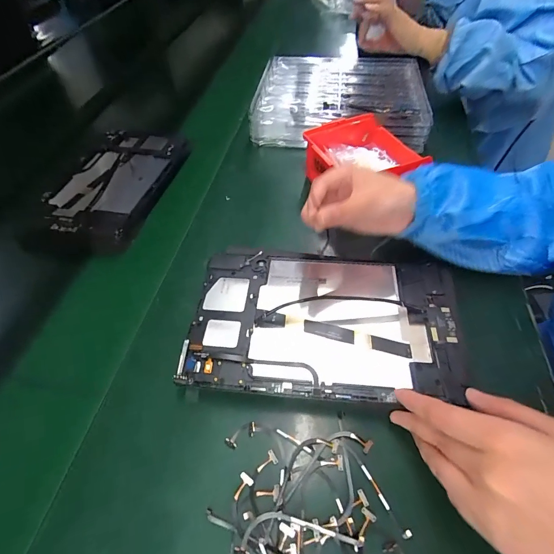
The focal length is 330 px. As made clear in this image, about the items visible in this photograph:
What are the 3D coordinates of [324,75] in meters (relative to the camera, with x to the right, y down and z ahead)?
(0.087, -0.365, 0.599)

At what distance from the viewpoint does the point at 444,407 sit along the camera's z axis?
0.218 m

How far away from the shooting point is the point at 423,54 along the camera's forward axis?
552 mm

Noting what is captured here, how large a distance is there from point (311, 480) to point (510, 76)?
607 mm

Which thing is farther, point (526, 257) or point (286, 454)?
point (526, 257)

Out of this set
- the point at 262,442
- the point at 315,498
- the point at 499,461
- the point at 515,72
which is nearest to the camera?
the point at 499,461

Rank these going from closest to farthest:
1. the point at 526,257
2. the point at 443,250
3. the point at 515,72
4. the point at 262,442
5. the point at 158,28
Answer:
the point at 262,442
the point at 526,257
the point at 443,250
the point at 515,72
the point at 158,28

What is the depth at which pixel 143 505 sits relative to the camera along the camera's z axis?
0.267 meters

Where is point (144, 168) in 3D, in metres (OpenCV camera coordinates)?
(-0.204, -0.167, 0.511)

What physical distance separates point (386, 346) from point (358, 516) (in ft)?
0.429

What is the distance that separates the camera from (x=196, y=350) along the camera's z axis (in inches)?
11.85

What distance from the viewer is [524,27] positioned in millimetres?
500

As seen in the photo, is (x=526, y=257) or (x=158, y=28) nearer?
(x=526, y=257)

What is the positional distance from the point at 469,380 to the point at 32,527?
1.180 ft

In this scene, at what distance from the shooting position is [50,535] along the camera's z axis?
0.826 ft

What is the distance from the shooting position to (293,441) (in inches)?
10.76

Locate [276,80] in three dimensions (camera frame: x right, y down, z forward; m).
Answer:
(-0.001, -0.346, 0.584)

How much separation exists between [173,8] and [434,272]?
4.363ft

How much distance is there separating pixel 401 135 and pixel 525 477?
0.462m

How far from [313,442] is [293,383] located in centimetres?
4.9

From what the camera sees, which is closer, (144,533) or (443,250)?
(144,533)

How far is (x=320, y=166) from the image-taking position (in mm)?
437

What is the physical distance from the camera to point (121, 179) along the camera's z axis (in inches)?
19.22
